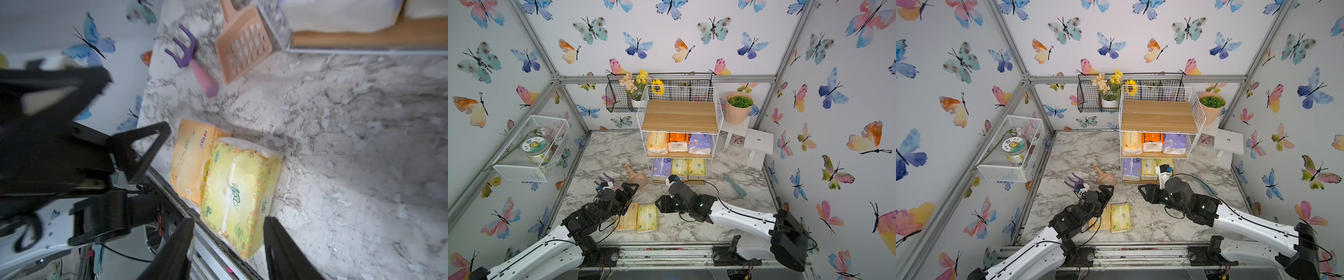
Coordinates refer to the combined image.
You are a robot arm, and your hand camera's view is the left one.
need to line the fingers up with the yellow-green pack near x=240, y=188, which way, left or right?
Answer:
right
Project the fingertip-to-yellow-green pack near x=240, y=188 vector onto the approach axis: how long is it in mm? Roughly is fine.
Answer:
~85 mm
